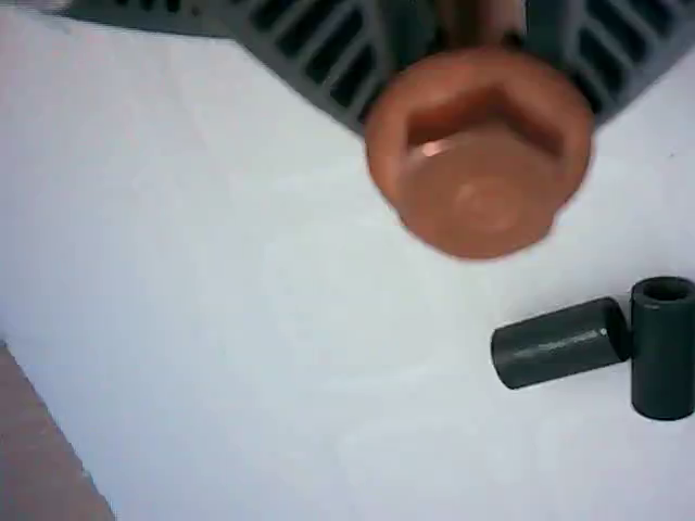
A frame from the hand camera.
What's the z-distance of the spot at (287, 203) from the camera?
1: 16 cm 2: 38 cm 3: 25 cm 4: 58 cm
3
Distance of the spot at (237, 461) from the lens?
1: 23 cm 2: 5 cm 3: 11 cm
1
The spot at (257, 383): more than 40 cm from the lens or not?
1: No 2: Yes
1
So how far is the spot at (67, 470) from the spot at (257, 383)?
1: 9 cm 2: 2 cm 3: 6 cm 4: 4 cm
1
